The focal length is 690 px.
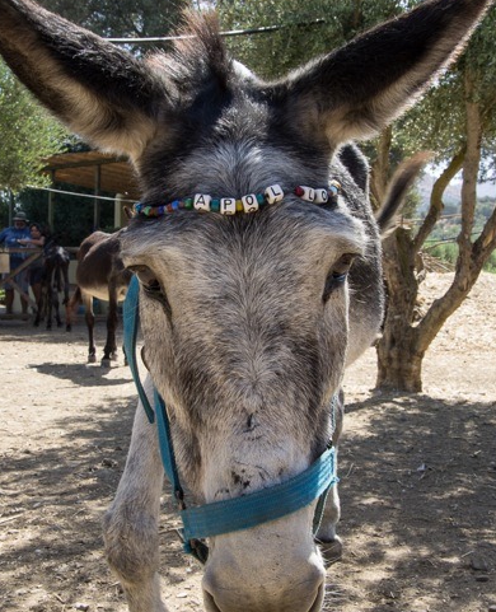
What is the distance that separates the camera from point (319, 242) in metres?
1.94

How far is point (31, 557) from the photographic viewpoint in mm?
4144

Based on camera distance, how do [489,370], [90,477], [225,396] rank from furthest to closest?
[489,370] > [90,477] > [225,396]

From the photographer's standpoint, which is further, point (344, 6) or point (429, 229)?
point (429, 229)

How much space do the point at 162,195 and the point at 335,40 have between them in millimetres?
5640

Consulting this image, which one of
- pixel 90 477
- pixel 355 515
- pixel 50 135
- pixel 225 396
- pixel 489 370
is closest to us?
pixel 225 396

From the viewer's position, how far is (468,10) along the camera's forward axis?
228cm

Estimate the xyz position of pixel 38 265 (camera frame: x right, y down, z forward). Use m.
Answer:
(-5.76, -1.12, 19.06)

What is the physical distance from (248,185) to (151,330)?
1.82ft

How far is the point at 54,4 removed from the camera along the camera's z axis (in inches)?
916

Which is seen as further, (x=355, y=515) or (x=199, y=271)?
(x=355, y=515)

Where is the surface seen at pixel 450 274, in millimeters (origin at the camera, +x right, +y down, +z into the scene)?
(5750, -901, 19662)

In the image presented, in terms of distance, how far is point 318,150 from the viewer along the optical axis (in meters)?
2.33

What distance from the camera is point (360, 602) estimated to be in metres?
3.56

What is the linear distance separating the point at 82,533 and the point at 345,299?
3074mm

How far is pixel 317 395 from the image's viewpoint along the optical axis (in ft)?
6.24

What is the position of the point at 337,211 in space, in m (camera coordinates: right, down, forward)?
(0.27, -0.29, 2.12)

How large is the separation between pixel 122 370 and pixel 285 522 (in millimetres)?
10036

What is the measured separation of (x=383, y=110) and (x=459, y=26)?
0.36m

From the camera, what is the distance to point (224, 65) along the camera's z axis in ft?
8.21

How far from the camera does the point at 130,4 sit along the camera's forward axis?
23303 millimetres

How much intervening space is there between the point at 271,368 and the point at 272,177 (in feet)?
1.97

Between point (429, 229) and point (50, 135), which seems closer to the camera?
point (429, 229)
